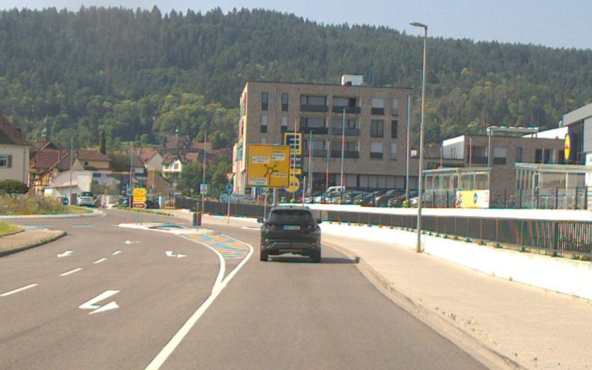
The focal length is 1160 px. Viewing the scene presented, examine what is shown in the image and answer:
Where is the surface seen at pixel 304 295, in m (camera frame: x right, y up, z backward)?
(0.16, -1.97, -21.55)

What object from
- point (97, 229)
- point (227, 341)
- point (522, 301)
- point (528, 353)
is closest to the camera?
point (528, 353)

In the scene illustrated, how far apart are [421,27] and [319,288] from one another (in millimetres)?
21114

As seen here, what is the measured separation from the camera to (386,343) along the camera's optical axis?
13856 mm

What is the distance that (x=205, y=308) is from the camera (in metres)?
18.4

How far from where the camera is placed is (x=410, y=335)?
14.9 meters

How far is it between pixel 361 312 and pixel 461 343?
439 centimetres

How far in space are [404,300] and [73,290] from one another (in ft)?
21.6

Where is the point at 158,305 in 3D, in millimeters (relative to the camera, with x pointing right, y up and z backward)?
(-2258, -1888, -18949)

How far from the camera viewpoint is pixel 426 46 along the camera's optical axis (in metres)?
43.0

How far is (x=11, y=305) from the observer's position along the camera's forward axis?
18.9 m

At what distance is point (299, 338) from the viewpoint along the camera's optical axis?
14.3 metres

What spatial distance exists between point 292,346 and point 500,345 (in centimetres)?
247

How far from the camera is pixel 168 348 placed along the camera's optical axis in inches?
511

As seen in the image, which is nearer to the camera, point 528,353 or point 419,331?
point 528,353

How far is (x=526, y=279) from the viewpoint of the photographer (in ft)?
79.7

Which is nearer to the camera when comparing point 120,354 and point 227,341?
point 120,354

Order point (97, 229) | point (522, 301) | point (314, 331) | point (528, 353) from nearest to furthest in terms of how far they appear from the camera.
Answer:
1. point (528, 353)
2. point (314, 331)
3. point (522, 301)
4. point (97, 229)

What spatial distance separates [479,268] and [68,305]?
13499mm

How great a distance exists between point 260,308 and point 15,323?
430cm

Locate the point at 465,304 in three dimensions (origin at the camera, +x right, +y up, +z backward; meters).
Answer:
(2.67, -1.80, -18.14)

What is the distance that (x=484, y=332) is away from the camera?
1393 cm
